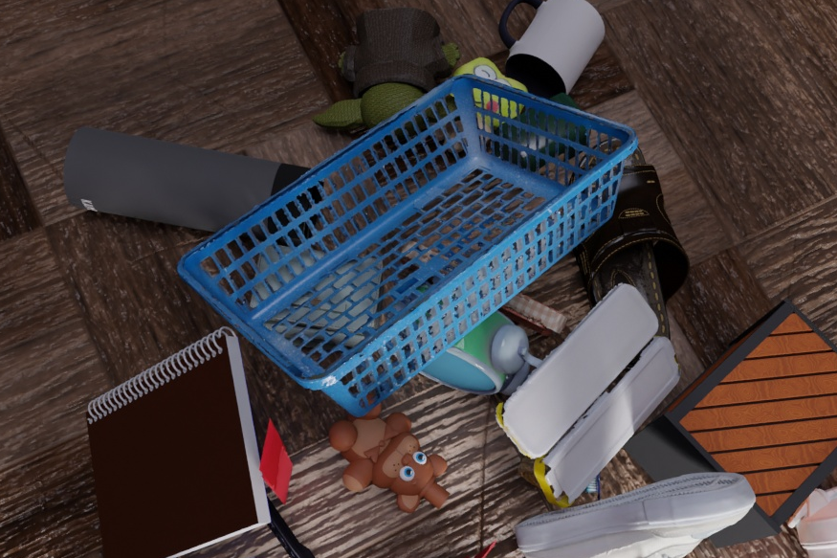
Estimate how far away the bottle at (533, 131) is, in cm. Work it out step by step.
Edges: (482, 128), (587, 128)
Physical size ≈ 11.5 cm
Size in pixels = 587 − 482 = 105 px
Focal length ≈ 880 px
Depth = focal length × physical size / size in pixels = 880 × 11.5 / 105 = 96.4 cm
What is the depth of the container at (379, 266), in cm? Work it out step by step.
Edges: (268, 359), (596, 116)
Physical size ≈ 37.2 cm
Size in pixels = √((596 − 268)² + (359 − 116)²) = 408 px
Depth = focal length × physical size / size in pixels = 880 × 37.2 / 408 = 80.2 cm
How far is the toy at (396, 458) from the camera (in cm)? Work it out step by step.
Edges: (329, 429), (448, 497)
Physical size ≈ 13.2 cm
Size in pixels = √((448 − 329)² + (497 − 429)²) = 137 px
Depth = focal length × physical size / size in pixels = 880 × 13.2 / 137 = 84.8 cm
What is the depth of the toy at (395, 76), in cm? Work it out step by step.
Edges: (415, 8), (360, 130)
Physical size ≈ 14.8 cm
Size in pixels = √((415 − 360)² + (130 − 8)²) = 134 px
Depth = focal length × physical size / size in pixels = 880 × 14.8 / 134 = 97.2 cm
